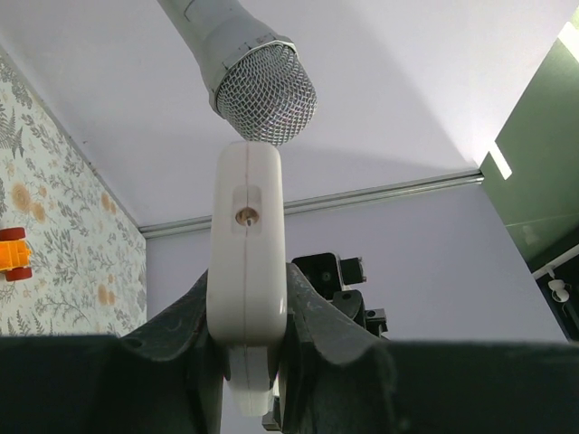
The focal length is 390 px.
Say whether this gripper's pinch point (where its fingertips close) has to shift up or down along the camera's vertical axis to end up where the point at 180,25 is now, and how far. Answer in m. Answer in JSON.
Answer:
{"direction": "up", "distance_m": 0.119}

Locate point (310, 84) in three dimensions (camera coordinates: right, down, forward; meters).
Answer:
(0.010, -0.062, 0.183)

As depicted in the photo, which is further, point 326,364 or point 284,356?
point 284,356

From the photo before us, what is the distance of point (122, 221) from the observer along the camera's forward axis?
86.9 cm

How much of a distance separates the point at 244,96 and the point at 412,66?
2.215 feet

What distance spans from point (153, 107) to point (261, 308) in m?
0.69

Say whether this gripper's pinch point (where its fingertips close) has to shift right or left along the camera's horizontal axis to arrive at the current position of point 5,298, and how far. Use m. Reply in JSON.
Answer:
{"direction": "left", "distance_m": 0.321}

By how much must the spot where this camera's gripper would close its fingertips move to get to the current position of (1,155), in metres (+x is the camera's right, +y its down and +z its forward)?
(-0.355, -0.098, 0.319)

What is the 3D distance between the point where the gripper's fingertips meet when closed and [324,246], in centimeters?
88.7

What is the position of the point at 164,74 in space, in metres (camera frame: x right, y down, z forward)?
(-0.210, -0.238, 0.638)

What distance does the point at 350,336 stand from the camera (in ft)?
0.26

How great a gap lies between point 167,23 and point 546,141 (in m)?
1.78

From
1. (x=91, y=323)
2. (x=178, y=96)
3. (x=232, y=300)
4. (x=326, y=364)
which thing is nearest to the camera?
(x=326, y=364)

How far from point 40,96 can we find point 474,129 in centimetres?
91.9

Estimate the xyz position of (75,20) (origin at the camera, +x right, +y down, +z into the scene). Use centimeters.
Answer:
(-30.1, -27.7, 52.5)

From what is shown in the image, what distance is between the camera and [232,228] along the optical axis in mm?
93

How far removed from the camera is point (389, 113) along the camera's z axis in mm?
852

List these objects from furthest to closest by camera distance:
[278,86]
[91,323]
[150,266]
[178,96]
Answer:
[150,266] > [178,96] > [91,323] > [278,86]

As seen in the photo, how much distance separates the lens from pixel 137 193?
35.39 inches

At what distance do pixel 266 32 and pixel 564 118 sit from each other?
6.354 ft

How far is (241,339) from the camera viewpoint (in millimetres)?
86

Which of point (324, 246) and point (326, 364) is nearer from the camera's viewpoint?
point (326, 364)

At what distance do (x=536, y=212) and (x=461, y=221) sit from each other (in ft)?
4.59

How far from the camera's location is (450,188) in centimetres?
110.0

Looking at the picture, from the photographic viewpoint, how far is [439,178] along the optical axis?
3.591 ft

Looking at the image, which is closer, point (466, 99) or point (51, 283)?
point (51, 283)

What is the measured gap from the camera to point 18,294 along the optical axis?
1.488 feet
